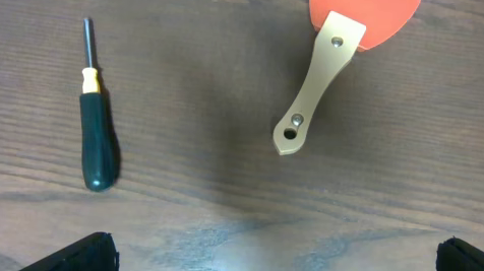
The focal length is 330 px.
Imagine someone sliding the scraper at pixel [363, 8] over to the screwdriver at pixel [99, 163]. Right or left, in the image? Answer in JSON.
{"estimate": "left"}
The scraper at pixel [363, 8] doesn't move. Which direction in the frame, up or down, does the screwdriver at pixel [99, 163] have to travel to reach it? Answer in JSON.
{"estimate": "up"}
